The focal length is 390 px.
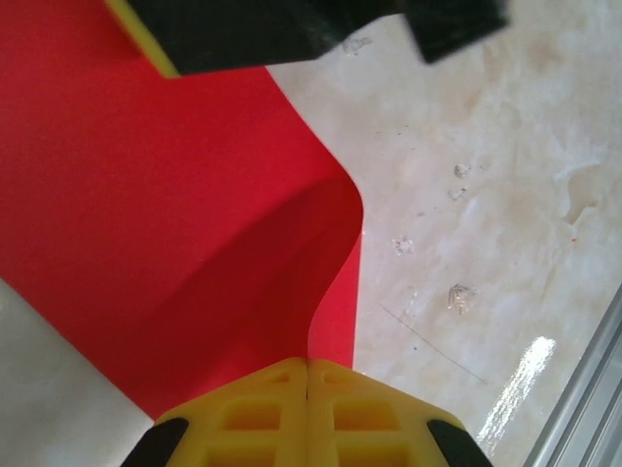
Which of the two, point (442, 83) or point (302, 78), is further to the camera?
point (442, 83)

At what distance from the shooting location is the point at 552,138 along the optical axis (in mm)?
204

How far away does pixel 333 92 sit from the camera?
0.454ft

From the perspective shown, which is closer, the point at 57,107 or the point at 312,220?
the point at 57,107

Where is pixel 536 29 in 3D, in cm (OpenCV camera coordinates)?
(11.3, -10.2, 19.4)

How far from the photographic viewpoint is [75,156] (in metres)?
0.100

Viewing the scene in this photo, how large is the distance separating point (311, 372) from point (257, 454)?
0.025 m

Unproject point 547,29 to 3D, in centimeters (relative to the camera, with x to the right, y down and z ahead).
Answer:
(12.2, -10.4, 19.9)

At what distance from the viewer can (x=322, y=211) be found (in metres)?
0.138

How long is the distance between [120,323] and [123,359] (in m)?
0.010

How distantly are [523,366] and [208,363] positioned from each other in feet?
0.536

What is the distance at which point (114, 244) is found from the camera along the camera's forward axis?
0.105m

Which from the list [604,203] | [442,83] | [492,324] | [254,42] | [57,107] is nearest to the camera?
[254,42]

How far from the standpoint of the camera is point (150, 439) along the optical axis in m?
0.057

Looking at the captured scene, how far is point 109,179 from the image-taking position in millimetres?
104

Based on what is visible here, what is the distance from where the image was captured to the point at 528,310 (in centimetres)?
19.8

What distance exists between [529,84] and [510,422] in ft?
0.556

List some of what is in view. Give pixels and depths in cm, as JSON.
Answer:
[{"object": "sheet", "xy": [174, 214], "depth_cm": 11.3}, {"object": "rail", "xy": [596, 381], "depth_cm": 23.3}]
